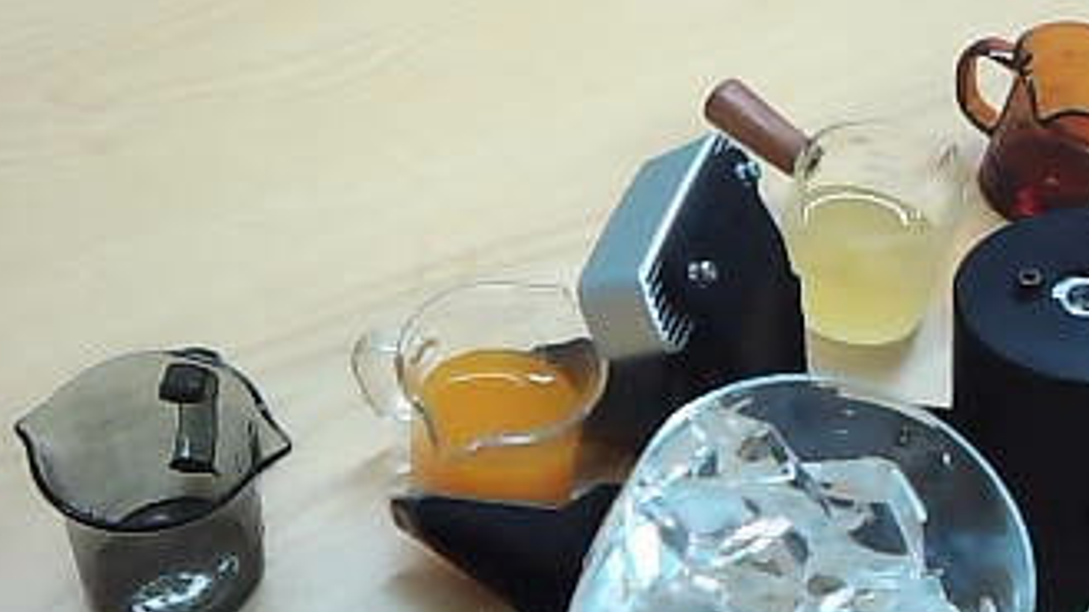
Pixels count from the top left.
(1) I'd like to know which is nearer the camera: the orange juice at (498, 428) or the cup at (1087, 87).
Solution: the orange juice
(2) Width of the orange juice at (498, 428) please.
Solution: 0.047 meters
